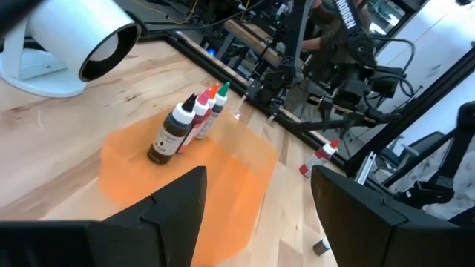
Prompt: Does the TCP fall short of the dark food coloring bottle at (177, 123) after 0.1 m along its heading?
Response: yep

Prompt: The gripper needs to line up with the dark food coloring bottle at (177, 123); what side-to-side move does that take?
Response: left 0.095 m

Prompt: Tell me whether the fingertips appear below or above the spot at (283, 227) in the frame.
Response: above

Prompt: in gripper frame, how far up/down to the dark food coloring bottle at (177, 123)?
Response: down 0.040 m

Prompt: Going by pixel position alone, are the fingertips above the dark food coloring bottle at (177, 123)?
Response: nope

